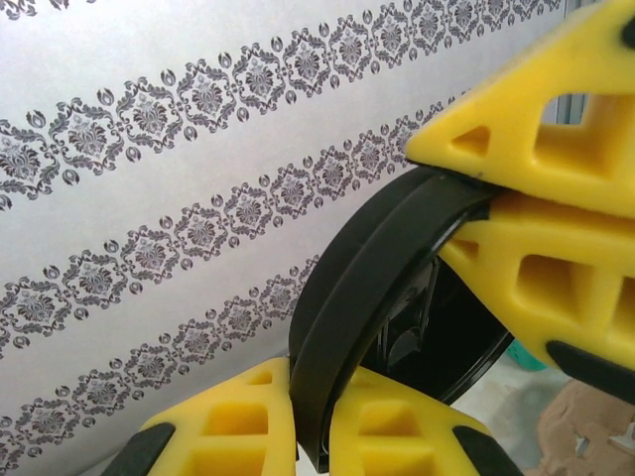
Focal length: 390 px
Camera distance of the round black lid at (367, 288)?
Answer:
6.5 cm
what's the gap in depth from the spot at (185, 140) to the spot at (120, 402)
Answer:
6.6 cm
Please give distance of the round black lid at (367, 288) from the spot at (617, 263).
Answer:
3.5 cm
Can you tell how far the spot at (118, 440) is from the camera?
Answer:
48.5 cm
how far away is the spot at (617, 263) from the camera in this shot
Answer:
5.3 cm
